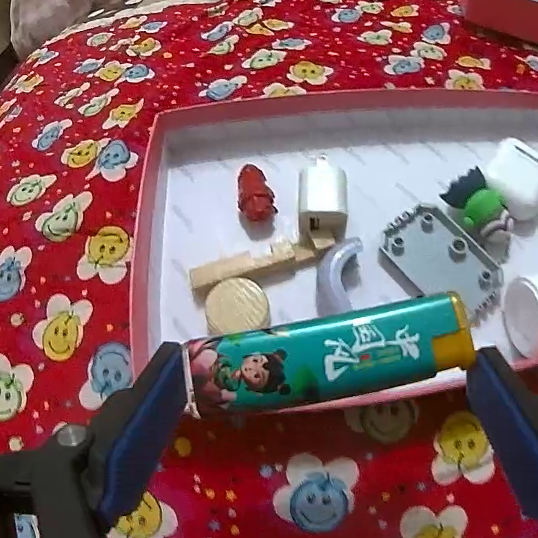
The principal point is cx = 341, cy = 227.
Assuming the axes x right, y down, z forward, what is the location of the figurine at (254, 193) in inches relative to the camera?
Answer: (-1.5, -0.9, 8.7)
quick one: x, y, z of the teal cylindrical lighter from the camera in inches? axes x right, y down, z forward.
Answer: (0.3, 1.2, 4.2)
